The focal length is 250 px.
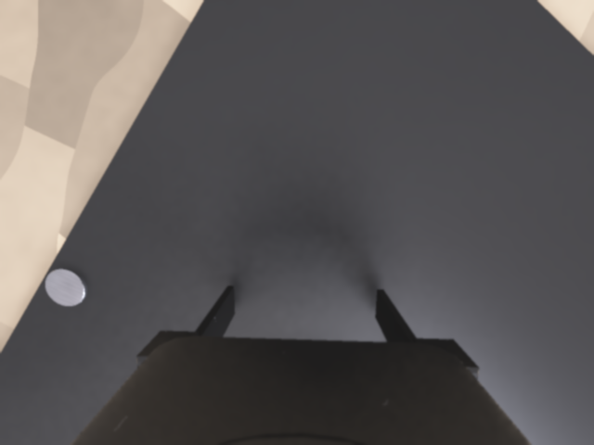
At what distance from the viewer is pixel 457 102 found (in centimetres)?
11.2

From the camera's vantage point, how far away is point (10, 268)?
0.453 feet

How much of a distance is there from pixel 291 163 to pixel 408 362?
0.091 m

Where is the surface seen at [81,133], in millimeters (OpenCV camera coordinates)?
(-105, -43, 122)

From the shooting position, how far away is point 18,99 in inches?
4.71

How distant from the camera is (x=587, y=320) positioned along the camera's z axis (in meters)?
0.131

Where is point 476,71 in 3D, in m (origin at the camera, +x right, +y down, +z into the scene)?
(0.078, -0.066, 0.109)

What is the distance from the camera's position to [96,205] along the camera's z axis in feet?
0.418

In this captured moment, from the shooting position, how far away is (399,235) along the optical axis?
4.92 inches

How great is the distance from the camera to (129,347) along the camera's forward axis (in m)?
0.144

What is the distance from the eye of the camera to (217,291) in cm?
13.5

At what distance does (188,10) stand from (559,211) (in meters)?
0.195
